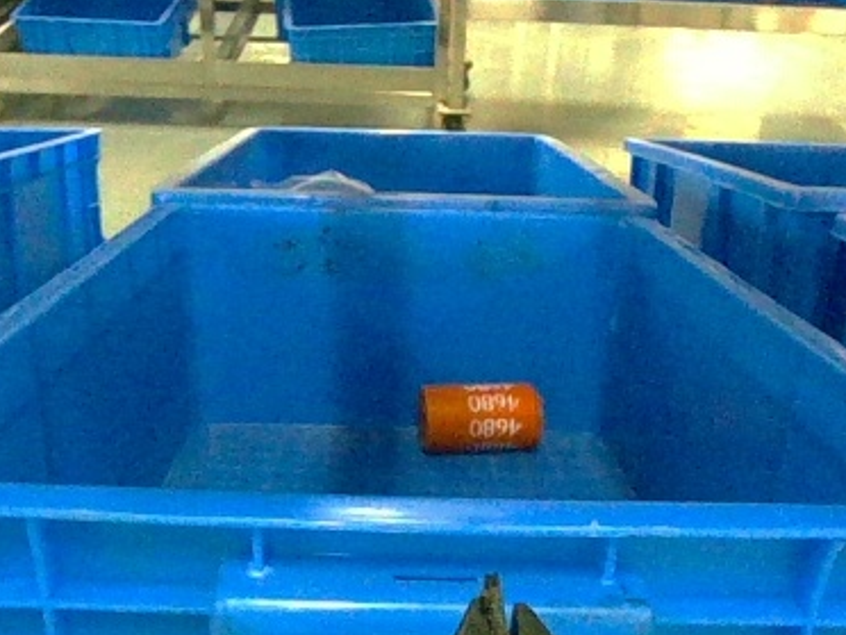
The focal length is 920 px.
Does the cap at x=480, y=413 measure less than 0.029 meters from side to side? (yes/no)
No.
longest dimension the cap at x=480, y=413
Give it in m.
0.082 meters.
